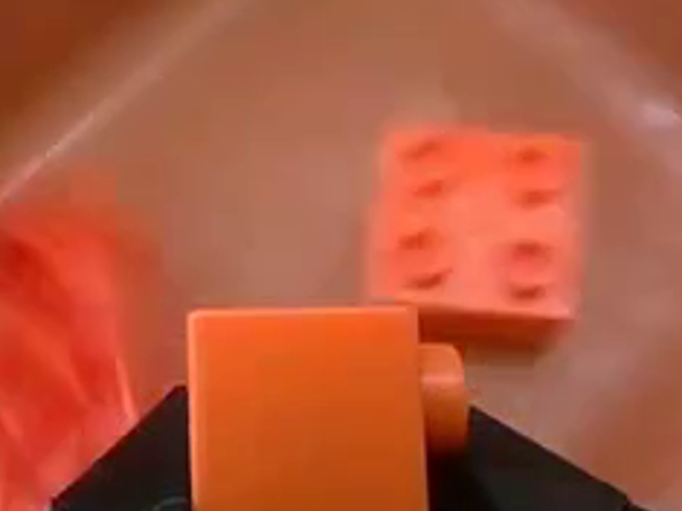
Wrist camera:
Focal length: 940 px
For the orange block at <477, 216>, is its width over 0.8 inches?
A. No
B. Yes
-> B.
Give me the depth of the orange block at <477, 216>.
A. 6.0 inches
B. 0.6 inches
C. 2.8 inches
D. 1.3 inches
-> A.
